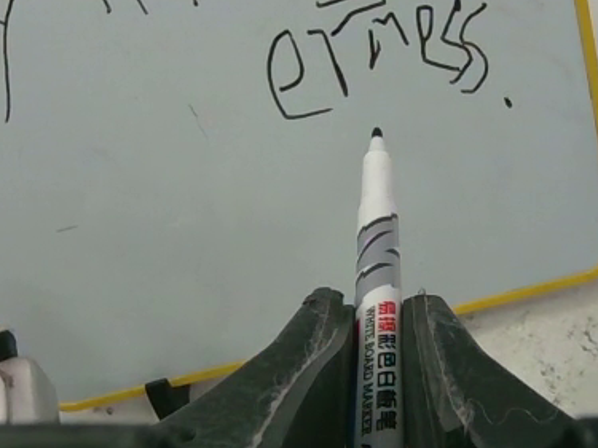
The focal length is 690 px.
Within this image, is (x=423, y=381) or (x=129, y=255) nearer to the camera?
(x=423, y=381)

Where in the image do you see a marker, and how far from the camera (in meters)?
(375, 219), 0.159 meters

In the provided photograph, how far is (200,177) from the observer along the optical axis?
0.356 m

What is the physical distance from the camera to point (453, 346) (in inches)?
3.96

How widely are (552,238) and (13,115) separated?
0.276 metres

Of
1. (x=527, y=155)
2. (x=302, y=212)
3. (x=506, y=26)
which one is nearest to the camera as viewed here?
(x=506, y=26)

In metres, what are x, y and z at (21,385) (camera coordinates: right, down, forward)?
(-0.103, 0.060, 0.275)

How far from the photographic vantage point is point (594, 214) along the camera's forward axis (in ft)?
1.123

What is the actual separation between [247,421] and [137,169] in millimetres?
295

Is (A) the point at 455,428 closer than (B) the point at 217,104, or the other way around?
(A) the point at 455,428

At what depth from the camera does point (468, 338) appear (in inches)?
4.12

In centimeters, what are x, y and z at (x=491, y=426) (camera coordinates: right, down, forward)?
(2.0, 2.1, 7.1)

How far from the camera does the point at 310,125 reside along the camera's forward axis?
1.115ft

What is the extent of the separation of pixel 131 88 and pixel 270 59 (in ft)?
0.223

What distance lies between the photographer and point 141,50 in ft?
1.093

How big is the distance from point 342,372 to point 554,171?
10.38 inches

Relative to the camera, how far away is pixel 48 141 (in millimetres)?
356

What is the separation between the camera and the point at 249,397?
8.5cm
